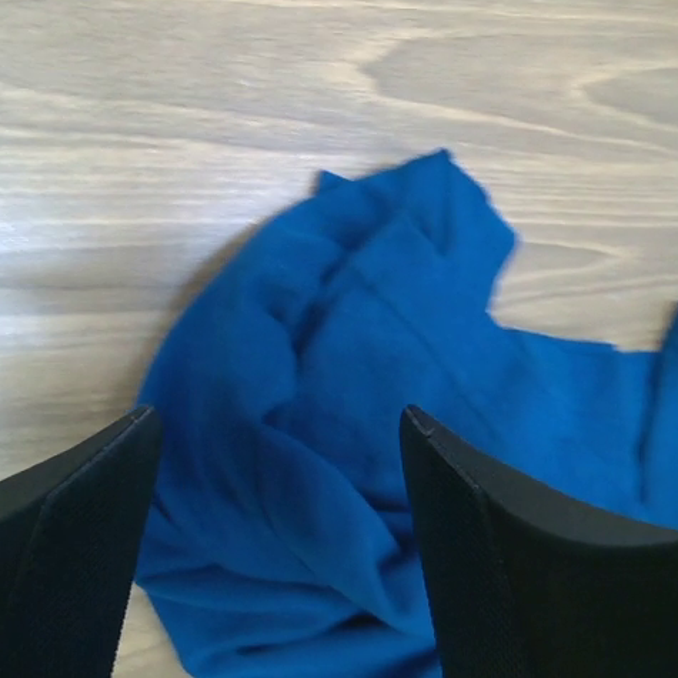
(1) How far away does the blue cloth seen at (279, 568) sit from the point where this was shot, in cm?
Solution: 17.5 centimetres
